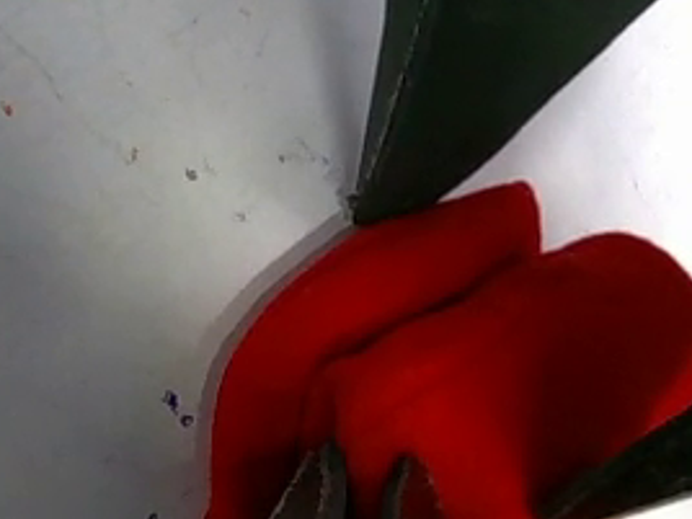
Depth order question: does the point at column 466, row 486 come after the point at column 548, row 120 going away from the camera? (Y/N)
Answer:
N
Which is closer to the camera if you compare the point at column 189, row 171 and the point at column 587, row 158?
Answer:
point at column 189, row 171
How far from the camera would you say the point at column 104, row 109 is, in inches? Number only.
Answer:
5.4
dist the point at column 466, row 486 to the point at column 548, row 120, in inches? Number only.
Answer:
3.4
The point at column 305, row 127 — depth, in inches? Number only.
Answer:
6.3
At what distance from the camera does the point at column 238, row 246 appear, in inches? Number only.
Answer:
6.0
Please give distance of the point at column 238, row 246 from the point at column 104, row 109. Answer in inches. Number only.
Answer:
1.1
